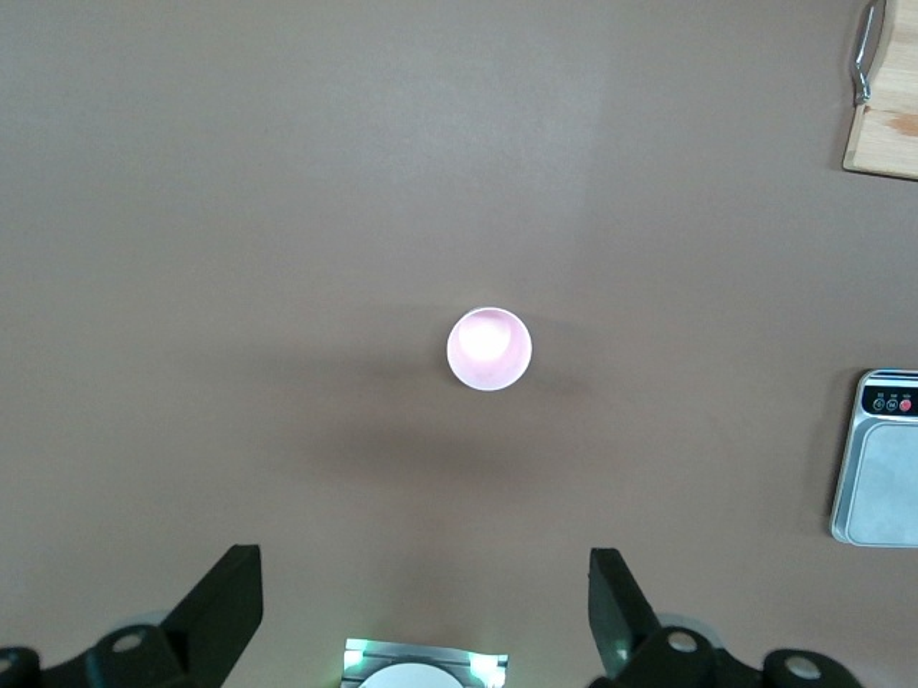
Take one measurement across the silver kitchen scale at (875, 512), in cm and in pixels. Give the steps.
Physical size ≈ 19.6 cm
Edges: (874, 370), (874, 545)
Size in the image = 545 - 370 = 175 px
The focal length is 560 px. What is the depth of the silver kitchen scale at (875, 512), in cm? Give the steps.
Depth = focal length · physical size / size in the image = 560 · 19.6 / 175 = 62.7 cm
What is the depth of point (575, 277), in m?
0.572
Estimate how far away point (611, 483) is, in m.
0.622
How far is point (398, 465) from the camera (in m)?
0.609
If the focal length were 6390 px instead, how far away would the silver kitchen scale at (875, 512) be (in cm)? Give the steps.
Depth = focal length · physical size / size in the image = 6390 · 19.6 / 175 = 715.7 cm
